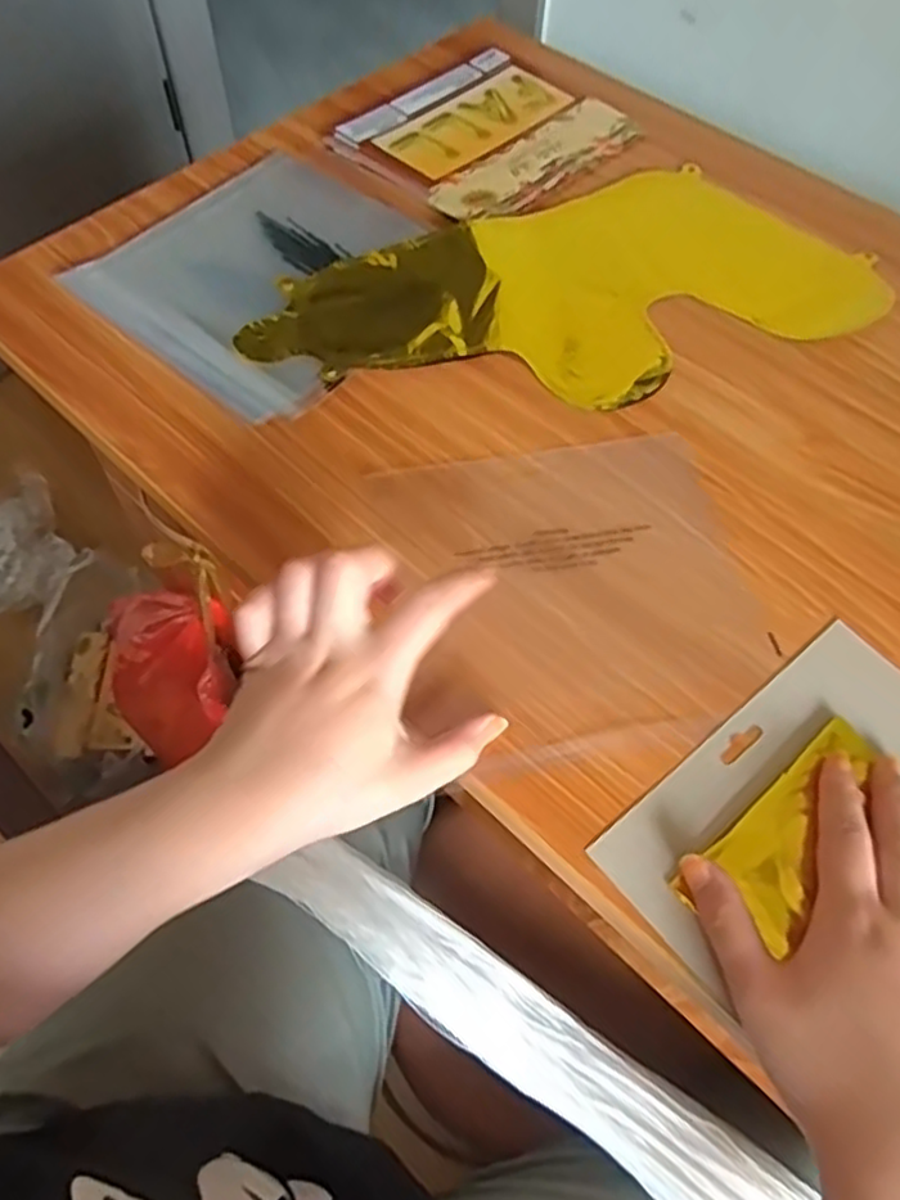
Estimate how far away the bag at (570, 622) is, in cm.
44.0
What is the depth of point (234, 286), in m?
0.553
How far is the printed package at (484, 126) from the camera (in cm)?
64.6
